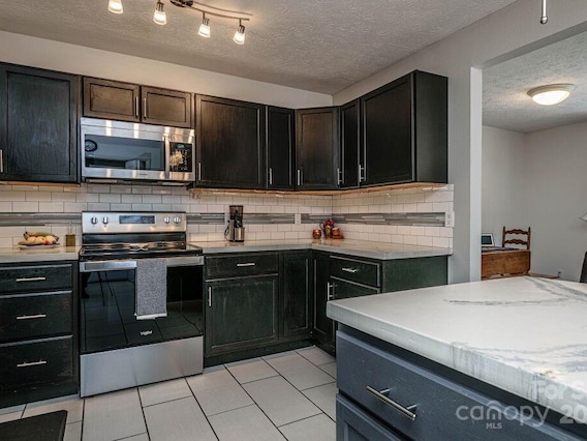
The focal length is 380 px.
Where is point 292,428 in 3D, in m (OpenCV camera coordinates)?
(0.00, 1.15, 2.11)

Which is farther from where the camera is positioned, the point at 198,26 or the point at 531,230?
the point at 531,230

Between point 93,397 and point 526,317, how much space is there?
8.72 ft

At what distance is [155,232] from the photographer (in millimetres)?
3265

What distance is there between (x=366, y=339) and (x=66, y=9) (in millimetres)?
2819

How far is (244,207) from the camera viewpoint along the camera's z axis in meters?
3.75

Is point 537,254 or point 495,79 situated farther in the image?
point 537,254

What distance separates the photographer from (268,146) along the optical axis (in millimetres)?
3478

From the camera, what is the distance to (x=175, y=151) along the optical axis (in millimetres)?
3074

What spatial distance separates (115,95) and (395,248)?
240cm

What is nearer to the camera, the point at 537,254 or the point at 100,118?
the point at 100,118

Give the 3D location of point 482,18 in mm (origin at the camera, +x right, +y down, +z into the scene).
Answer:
(1261, -1350, 2482)

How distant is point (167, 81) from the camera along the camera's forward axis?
134 inches

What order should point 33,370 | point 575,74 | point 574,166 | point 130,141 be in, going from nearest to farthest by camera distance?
point 33,370 → point 130,141 → point 575,74 → point 574,166

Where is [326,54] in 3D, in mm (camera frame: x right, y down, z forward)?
(270, -1367, 3111)

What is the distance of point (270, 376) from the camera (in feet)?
9.13

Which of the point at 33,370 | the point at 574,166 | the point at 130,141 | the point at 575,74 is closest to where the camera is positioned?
the point at 33,370

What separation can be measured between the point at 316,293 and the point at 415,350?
2551mm

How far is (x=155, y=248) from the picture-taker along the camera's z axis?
114 inches

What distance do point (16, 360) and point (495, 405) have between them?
2769mm

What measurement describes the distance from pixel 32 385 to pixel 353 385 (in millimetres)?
2411

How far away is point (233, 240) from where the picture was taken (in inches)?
137

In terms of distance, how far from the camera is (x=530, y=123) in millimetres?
5560
